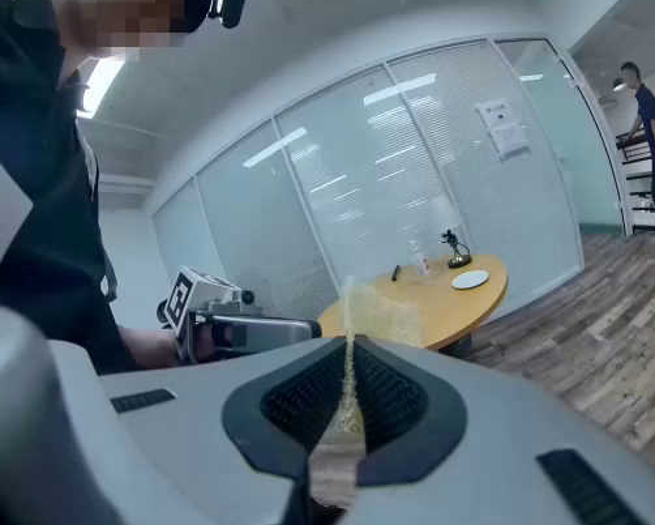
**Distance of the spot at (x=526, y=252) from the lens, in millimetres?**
The spot at (x=526, y=252) sits about 1114 millimetres away.

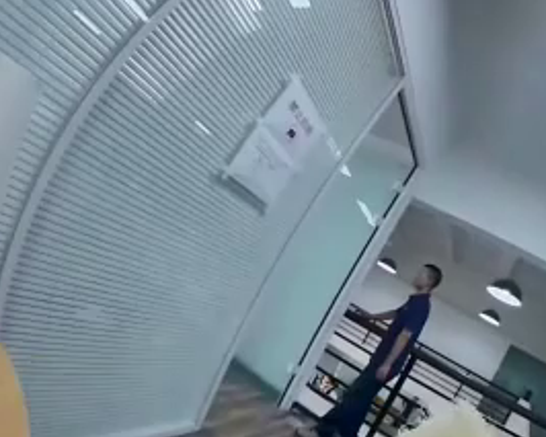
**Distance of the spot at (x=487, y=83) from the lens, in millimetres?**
The spot at (x=487, y=83) sits about 1993 millimetres away.

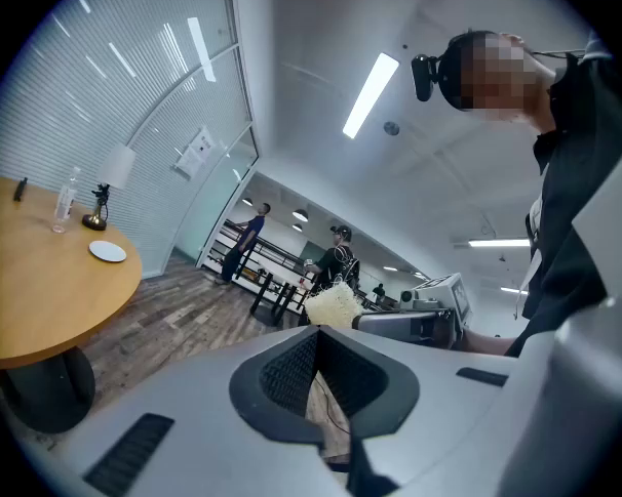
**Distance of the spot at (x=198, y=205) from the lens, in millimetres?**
The spot at (x=198, y=205) sits about 1761 millimetres away.

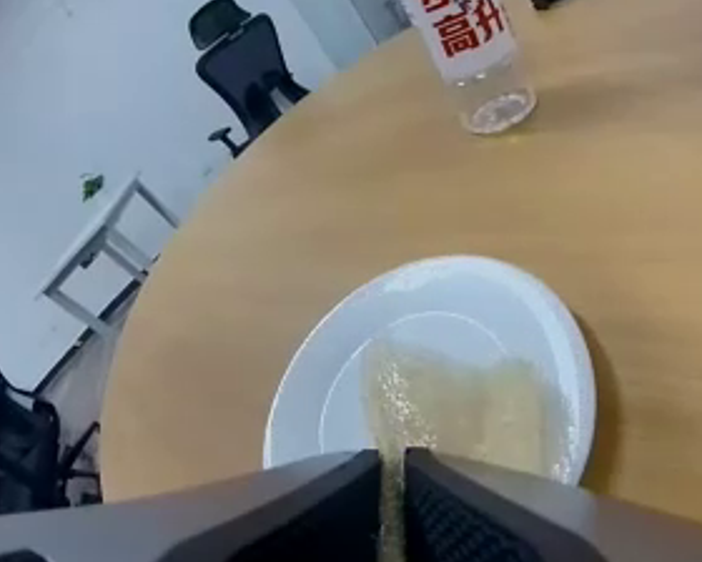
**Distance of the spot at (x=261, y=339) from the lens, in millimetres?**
The spot at (x=261, y=339) sits about 267 millimetres away.

